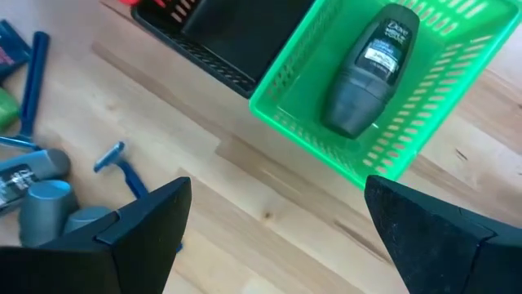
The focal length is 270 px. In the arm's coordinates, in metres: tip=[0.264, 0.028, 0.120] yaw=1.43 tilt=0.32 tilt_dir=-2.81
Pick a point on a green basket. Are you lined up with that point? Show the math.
Green basket: pixel (424, 122)
Going straight down, the gripper lands at: (293, 155)
Gap right in the picture ≈ 0.091 m
Gap up in the picture ≈ 0.030 m
Picture right, in the arm's axes = (cos(yaw), sin(yaw)) = (cos(1.43), sin(1.43)) = (0.140, 0.990)
Picture up, in the arm's axes = (-sin(yaw), cos(yaw)) = (-0.990, 0.140)
Move = gap right × picture right + gap up × picture up = 0.091 × (0.140, 0.990) + 0.030 × (-0.990, 0.140) = (-0.017, 0.094) m
New position = tip + move = (0.264, 0.028) + (-0.017, 0.094) = (0.247, 0.122) m
Distance to move = √((-0.017)² + 0.094²) = 0.096 m
Lined up (within 0.02 m)? 0.096 ≥ 0.02, so no
